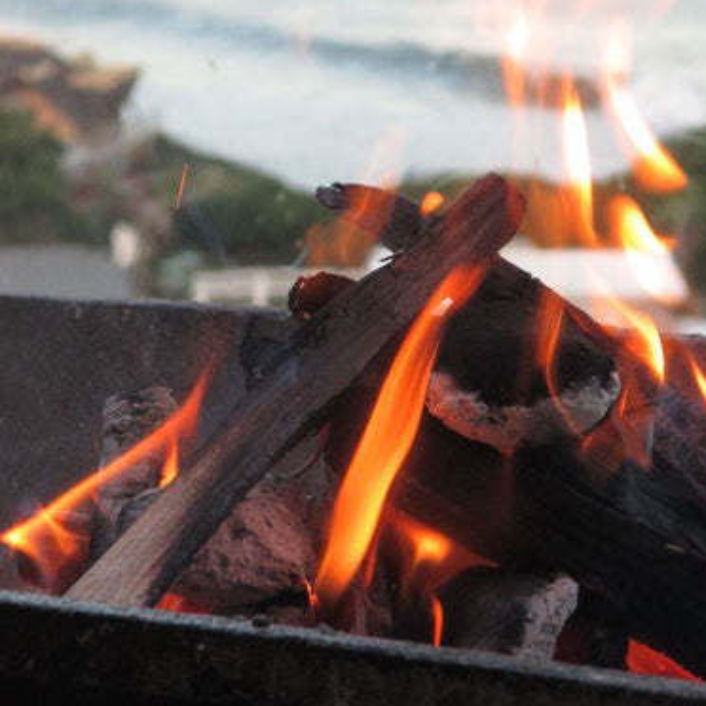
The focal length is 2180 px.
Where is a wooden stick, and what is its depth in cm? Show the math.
Pixel: (298, 395)
Endpoints: (93, 600), (503, 183)
Size in the image = √((503 - 93)² + (600 - 183)²) = 585 px
True size ≈ 25.0 cm
Depth = focal length × true size / size in the image = 2180 × 25.0 / 585 = 93.2 cm
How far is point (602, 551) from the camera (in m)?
0.896
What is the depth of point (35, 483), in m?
1.228
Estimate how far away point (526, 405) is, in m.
0.926
